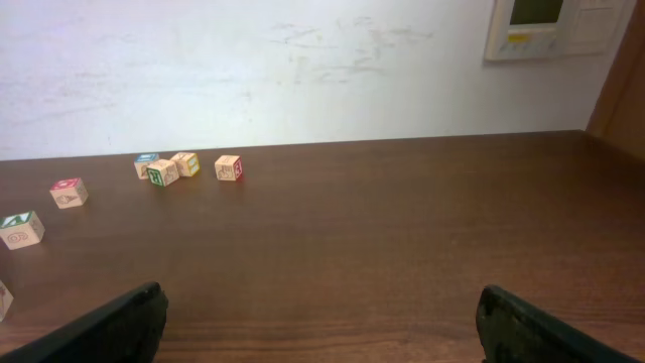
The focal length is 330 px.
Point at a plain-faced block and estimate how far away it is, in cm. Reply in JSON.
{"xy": [229, 161], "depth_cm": 50.2}
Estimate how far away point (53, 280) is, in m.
0.334
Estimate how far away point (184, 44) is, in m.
0.533
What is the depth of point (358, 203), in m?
0.445
